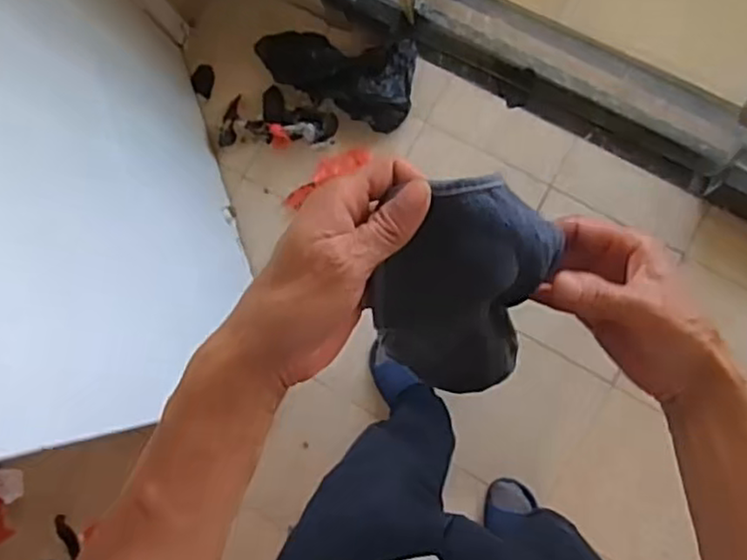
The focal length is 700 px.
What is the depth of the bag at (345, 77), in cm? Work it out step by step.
Endpoints: (254, 51), (416, 62)
Physical size ≈ 34.4 cm
Size in pixels = √((416 − 254)² + (62 − 51)²) = 162 px
Distance = focal length × physical size ÷ size in pixels = 700 × 34.4 ÷ 162 = 148.6 cm
